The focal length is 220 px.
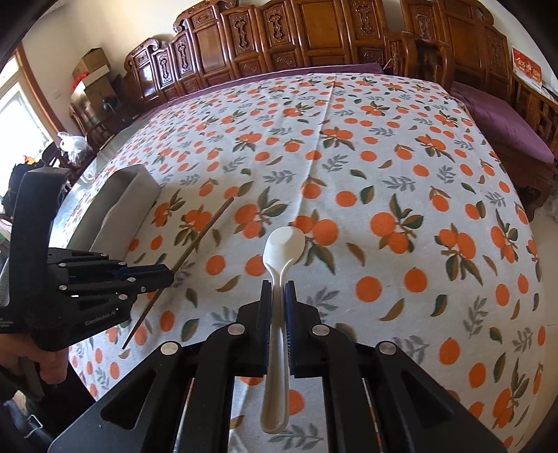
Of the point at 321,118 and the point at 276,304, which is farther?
the point at 321,118

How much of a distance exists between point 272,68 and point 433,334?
1359 millimetres

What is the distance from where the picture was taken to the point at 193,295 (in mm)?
186

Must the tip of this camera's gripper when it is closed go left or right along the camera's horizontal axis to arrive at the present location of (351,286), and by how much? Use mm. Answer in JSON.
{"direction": "right", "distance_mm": 56}

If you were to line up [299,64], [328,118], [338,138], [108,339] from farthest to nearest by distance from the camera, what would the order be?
1. [299,64]
2. [328,118]
3. [338,138]
4. [108,339]

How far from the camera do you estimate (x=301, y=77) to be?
46.8cm

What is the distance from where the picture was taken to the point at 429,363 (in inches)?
4.15

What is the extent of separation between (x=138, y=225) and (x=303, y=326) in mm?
282

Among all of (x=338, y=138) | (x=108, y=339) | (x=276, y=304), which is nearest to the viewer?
(x=276, y=304)

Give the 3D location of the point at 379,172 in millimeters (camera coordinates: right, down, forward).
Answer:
(113, -70, 214)

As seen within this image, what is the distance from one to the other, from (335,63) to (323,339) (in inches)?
49.66

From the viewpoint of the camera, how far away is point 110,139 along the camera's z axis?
1.22 metres

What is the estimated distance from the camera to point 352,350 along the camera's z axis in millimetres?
66

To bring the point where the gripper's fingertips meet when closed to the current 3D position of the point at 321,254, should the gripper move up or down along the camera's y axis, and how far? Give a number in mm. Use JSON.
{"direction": "up", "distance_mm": 20}

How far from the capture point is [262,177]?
9.94 inches

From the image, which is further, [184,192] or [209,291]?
[184,192]

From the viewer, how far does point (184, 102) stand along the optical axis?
63.6cm

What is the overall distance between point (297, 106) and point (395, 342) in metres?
0.40

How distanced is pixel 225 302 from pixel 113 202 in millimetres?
317

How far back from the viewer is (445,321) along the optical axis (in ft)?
0.39

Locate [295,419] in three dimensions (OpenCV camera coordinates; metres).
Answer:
(0.012, 0.130, 0.110)

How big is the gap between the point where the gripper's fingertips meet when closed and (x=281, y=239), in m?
0.04

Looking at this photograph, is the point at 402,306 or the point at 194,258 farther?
the point at 194,258

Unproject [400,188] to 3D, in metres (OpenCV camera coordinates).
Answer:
(0.128, -0.049, 0.195)

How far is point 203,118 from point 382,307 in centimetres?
51.8

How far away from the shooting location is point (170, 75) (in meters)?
1.14

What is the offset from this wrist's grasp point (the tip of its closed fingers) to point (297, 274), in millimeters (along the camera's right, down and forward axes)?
(15, -4, 45)
